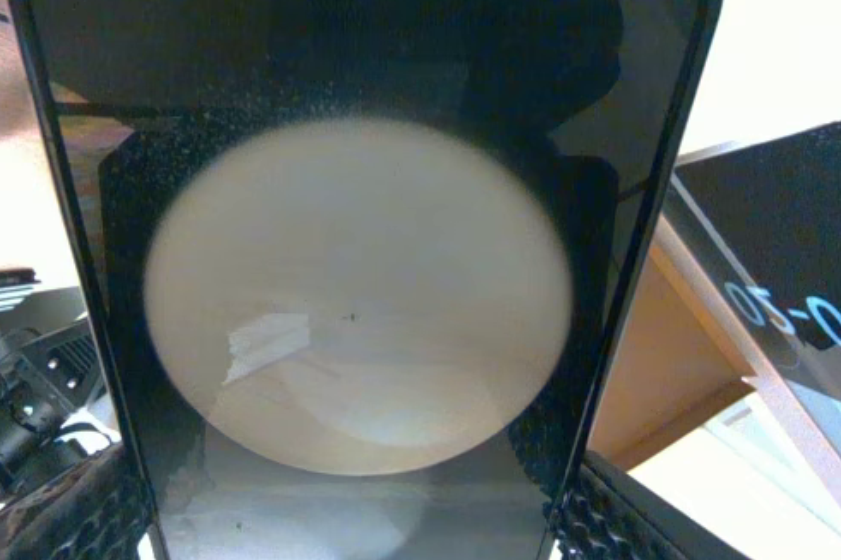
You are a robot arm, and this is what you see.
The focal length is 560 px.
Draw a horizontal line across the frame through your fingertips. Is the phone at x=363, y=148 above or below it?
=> above
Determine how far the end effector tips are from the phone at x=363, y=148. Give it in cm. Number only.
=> 5.7
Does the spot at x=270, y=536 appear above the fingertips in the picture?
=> no
